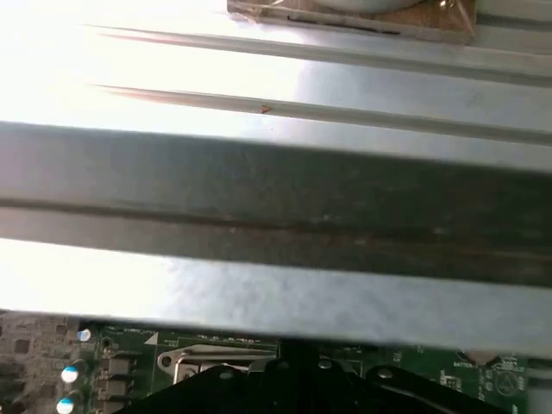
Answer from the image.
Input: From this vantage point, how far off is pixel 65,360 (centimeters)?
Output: ~17.3 cm
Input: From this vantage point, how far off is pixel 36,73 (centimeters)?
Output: ~21.5 cm
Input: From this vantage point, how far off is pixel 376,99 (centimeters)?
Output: ~21.8 cm
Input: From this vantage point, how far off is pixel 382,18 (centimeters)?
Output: ~21.5 cm
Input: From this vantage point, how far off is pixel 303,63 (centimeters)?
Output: ~21.9 cm
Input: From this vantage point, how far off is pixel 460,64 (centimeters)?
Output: ~22.1 cm
